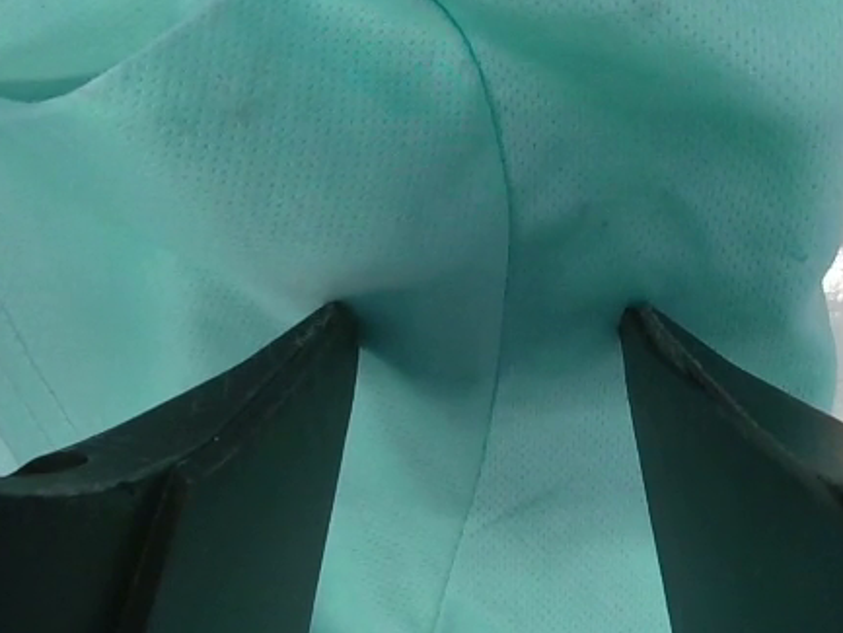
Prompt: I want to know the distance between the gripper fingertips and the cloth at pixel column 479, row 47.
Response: 5.3 cm, roughly.

